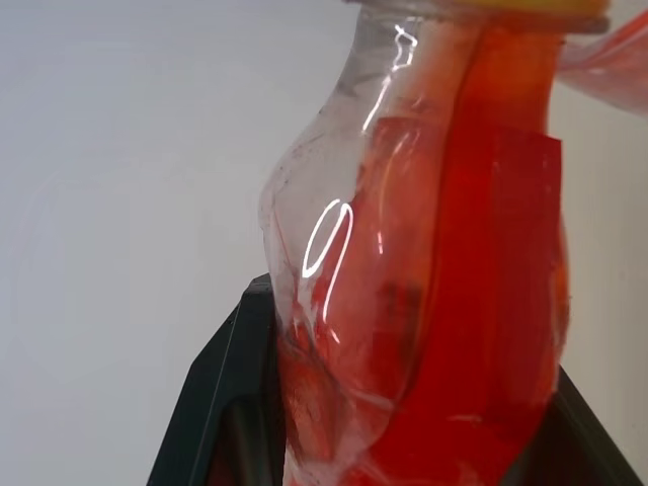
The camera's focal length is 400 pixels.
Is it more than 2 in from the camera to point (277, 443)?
yes
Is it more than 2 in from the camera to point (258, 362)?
yes
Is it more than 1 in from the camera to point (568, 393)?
yes
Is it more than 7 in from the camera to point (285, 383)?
no
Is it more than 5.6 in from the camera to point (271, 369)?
no
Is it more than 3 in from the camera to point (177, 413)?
no
